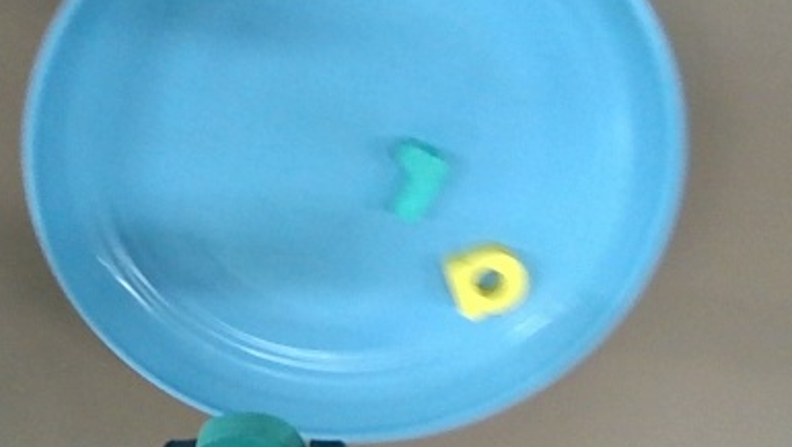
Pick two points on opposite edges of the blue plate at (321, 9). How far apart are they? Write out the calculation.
True size ≈ 19.4 cm
Edge pixels: (38, 62), (670, 220)
Size in the image = √((670 - 38)² + (220 - 62)²) = 651 px
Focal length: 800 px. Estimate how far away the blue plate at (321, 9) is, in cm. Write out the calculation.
Distance = focal length · true size / size in the image = 800 · 19.4 / 651 = 23.8 cm
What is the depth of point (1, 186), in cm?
27.1
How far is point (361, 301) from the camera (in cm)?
28.4
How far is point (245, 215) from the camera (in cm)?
27.0
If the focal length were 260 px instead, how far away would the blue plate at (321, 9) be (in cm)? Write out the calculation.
Distance = focal length · true size / size in the image = 260 · 19.4 / 651 = 7.7 cm
